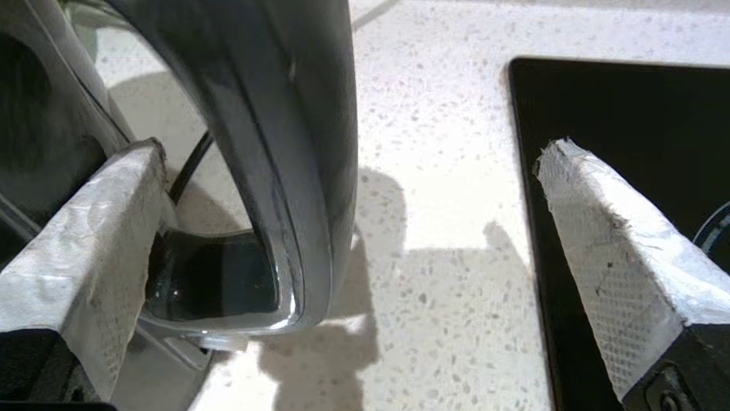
In camera coordinates, the spot at pixel (690, 174) has a depth of 29.7 centimeters.
Along the camera's viewing axis, the spot at pixel (499, 373) is 24.0 centimeters out.
Between the spot at pixel (515, 126) and the spot at pixel (352, 397), the lens is nearest to the spot at pixel (352, 397).
Between the spot at pixel (460, 118) and the spot at pixel (558, 297), the one lying at greater depth is the spot at pixel (460, 118).
The camera is separated from the spot at pixel (422, 308) by 25.1 centimeters.
Going straight from the spot at pixel (690, 174) to the spot at pixel (499, 373) covers 15.7 centimeters.
